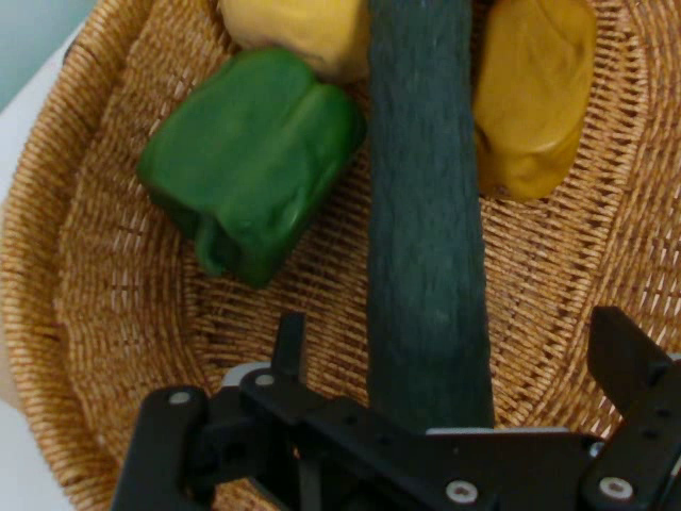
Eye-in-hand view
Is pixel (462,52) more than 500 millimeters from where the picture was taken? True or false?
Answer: False
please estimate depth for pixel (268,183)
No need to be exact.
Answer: Pixel (268,183) sits about 23 centimeters away.
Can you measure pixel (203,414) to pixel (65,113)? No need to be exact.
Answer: I'd say 15 centimeters.
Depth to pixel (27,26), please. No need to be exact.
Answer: Estimated at 33 centimeters.
